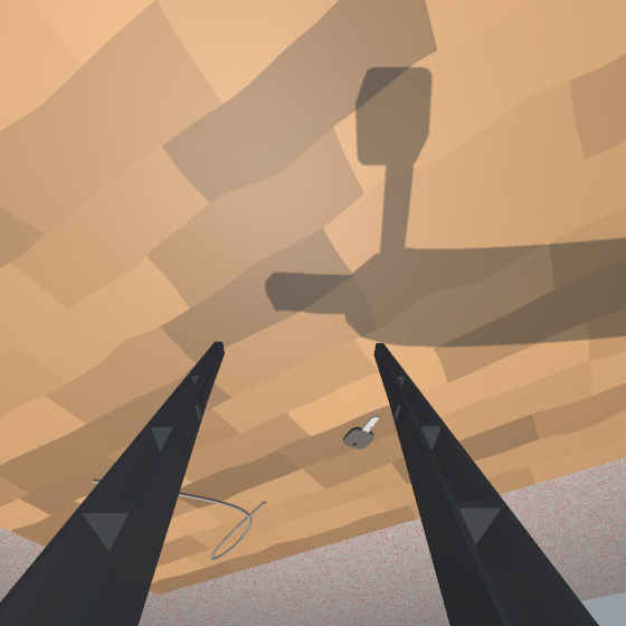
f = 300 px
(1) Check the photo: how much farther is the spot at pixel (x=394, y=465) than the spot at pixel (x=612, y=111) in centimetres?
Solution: 15.4 cm
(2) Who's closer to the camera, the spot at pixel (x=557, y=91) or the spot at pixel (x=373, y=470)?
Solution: the spot at pixel (x=557, y=91)
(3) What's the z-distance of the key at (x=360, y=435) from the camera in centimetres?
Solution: 28.0 cm
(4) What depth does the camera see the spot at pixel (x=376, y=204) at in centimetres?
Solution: 17.8 cm
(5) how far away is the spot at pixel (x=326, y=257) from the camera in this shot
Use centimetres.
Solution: 19.4 cm
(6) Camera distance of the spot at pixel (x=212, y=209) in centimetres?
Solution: 17.7 cm
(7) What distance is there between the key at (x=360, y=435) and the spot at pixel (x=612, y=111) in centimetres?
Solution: 27.7 cm
